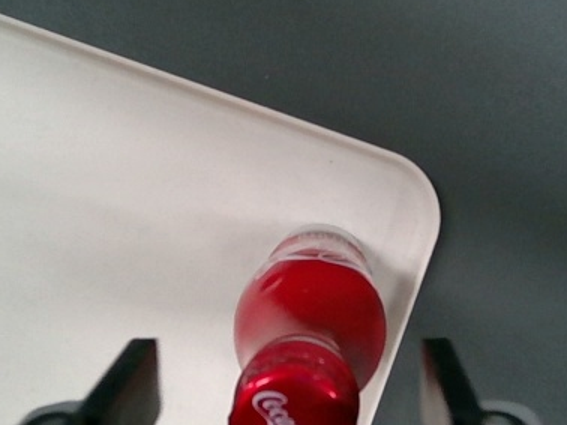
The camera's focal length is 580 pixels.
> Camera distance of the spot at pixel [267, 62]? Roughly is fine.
Approx. 30 centimeters.
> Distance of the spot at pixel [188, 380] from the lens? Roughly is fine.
Approx. 32 centimeters.
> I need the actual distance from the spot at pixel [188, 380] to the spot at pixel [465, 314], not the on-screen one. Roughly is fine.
Approx. 15 centimeters.
